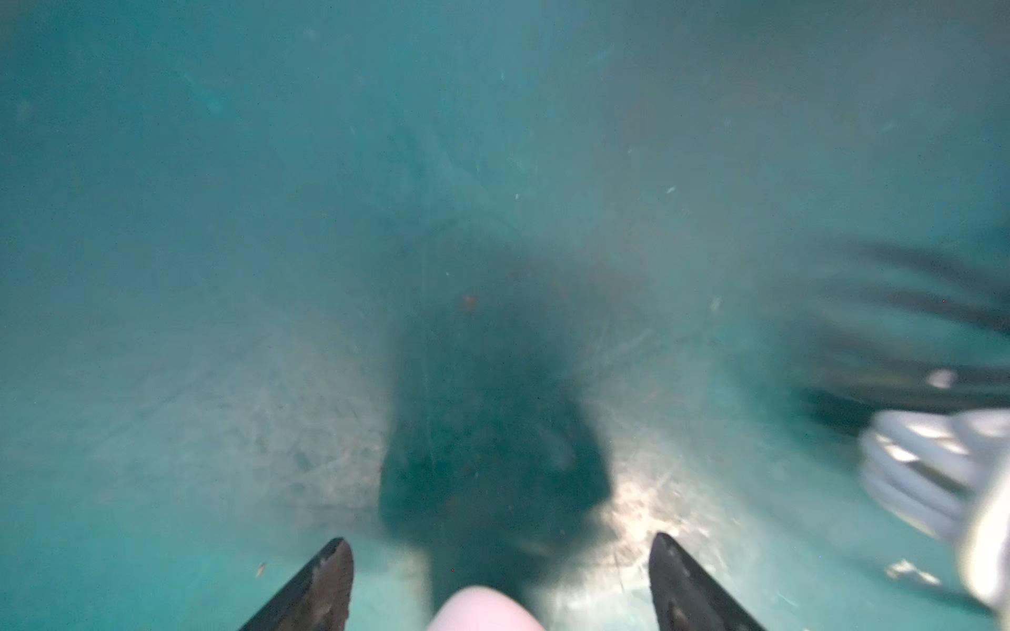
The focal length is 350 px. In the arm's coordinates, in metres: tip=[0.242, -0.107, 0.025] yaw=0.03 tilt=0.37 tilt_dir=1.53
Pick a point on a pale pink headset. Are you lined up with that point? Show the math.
Pale pink headset: pixel (485, 608)
Where the gripper would land: (497, 510)
Error right in the image ~ -0.004 m
Error up in the image ~ -0.028 m
Image right, in the arm's axes = (cos(yaw), sin(yaw)) = (cos(0.03), sin(0.03)) = (1.000, 0.030)
Image up, in the arm's axes = (-sin(yaw), cos(yaw)) = (-0.030, 1.000)
Move = error right * image right + error up * image up = -0.004 * (1.000, 0.030) + (-0.028) * (-0.030, 1.000) = (-0.003, -0.028) m
Goal = tip + move = (0.242, -0.107) + (-0.003, -0.028) = (0.239, -0.135) m
Length of the move = sqrt((-0.003)**2 + (-0.028)**2) = 0.028 m
Lined up (within 0.02 m)? 0.028 >= 0.02, so no
